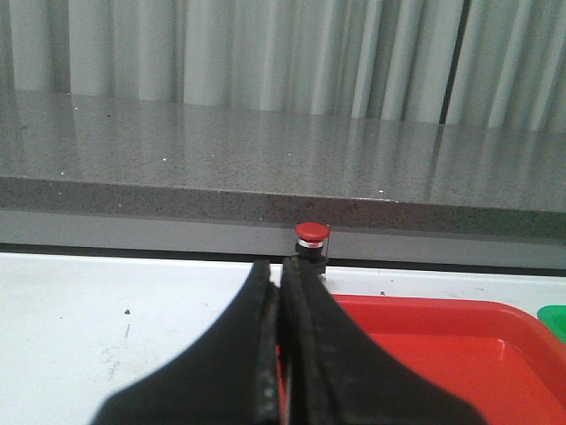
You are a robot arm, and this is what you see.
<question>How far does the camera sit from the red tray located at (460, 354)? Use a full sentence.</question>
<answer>The distance from the camera to the red tray located at (460, 354) comes out to 16.2 inches.</answer>
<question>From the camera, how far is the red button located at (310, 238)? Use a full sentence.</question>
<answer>The depth of the red button located at (310, 238) is 18.2 inches.</answer>
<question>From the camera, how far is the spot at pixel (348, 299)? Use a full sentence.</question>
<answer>The depth at the spot at pixel (348, 299) is 17.0 inches.</answer>
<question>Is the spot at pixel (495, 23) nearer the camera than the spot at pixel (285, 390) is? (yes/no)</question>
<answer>No</answer>
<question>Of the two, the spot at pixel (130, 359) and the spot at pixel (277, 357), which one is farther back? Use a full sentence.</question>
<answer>Between the spot at pixel (130, 359) and the spot at pixel (277, 357), the one lying at greater depth is the spot at pixel (130, 359).</answer>
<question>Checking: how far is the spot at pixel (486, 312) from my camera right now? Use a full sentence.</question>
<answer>The camera is separated from the spot at pixel (486, 312) by 17.2 inches.</answer>
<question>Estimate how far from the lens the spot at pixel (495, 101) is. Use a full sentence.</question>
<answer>The z-distance from the camera to the spot at pixel (495, 101) is 45.6 inches.</answer>
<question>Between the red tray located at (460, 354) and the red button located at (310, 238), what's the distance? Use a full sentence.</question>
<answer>The red tray located at (460, 354) and the red button located at (310, 238) sit about 7.0 inches from each other.</answer>
